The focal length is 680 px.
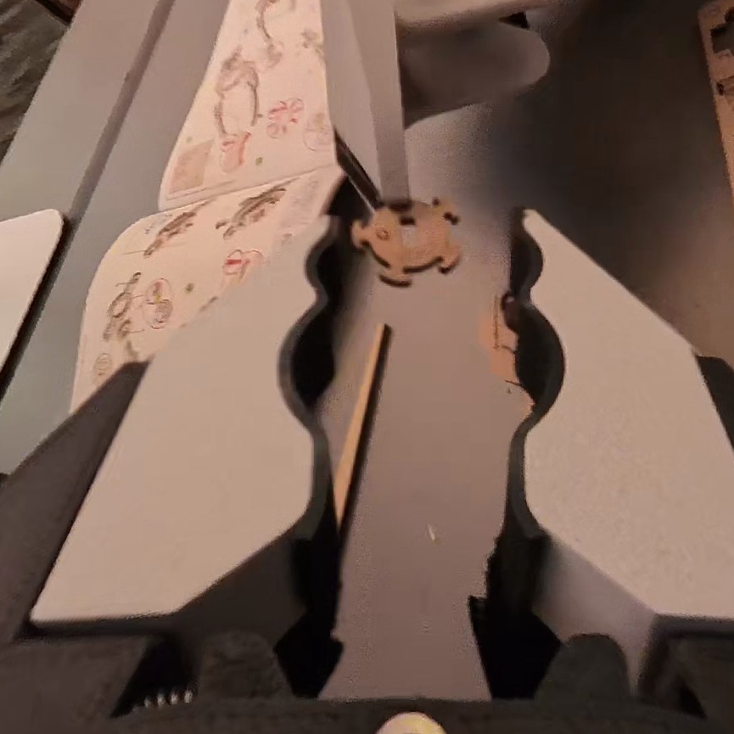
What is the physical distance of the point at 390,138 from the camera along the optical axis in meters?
0.14

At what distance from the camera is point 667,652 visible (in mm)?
64

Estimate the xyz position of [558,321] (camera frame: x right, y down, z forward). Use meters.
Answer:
(0.029, -0.008, 0.098)

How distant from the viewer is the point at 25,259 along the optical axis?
43.8 centimetres

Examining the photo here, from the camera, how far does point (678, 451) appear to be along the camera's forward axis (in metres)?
0.08

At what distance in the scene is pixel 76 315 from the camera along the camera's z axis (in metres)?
0.38

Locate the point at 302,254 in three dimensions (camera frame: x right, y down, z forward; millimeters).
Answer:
(-10, -21, 118)

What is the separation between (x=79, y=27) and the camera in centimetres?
56.5

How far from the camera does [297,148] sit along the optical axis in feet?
0.96

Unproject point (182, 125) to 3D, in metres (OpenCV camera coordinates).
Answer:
(-0.101, -0.138, 0.379)

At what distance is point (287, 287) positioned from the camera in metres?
0.11

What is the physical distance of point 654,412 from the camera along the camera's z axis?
0.08 meters
